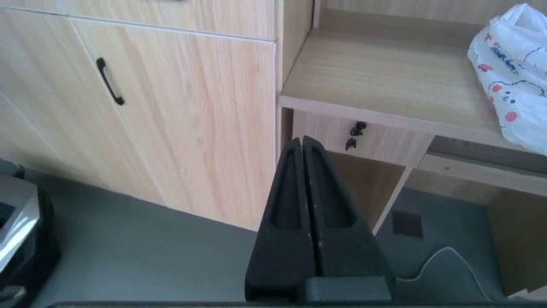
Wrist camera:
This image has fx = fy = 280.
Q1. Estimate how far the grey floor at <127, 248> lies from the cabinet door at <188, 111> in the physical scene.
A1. 0.610 metres.

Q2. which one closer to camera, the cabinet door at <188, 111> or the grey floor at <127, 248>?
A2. The cabinet door.

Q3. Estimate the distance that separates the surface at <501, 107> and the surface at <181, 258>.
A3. 0.929 metres.

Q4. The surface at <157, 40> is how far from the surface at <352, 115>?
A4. 0.377 metres.

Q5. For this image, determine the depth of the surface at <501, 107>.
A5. 0.475 metres.

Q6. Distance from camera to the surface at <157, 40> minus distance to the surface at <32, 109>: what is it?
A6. -0.265 metres.

